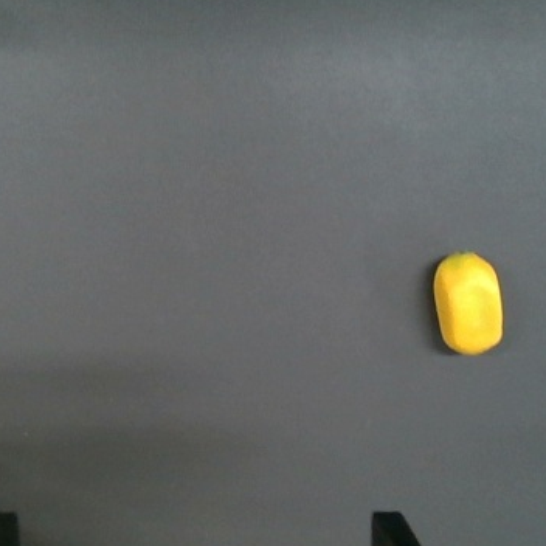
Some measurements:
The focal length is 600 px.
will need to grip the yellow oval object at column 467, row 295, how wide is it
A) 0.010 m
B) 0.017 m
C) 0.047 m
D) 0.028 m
C
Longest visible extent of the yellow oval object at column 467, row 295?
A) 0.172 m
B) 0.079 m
B
